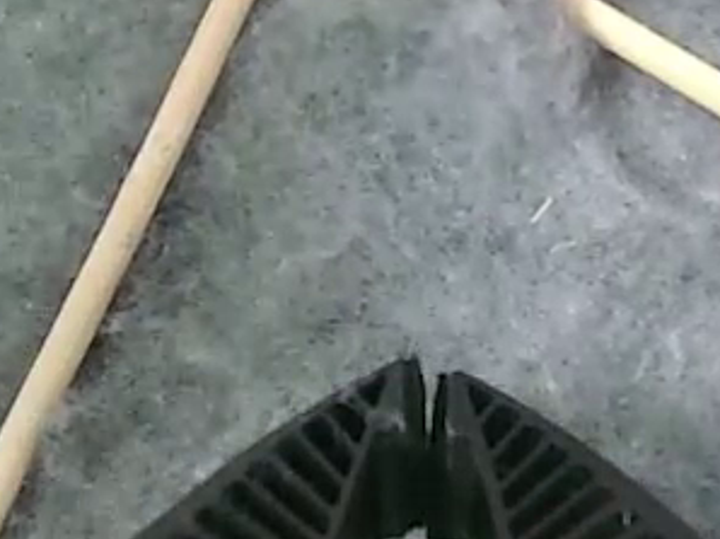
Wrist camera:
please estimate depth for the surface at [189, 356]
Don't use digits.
sixteen centimetres

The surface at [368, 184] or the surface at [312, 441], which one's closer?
the surface at [312, 441]

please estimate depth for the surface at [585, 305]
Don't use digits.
fifteen centimetres

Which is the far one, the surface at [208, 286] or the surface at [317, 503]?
the surface at [208, 286]

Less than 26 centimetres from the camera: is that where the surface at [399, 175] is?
yes

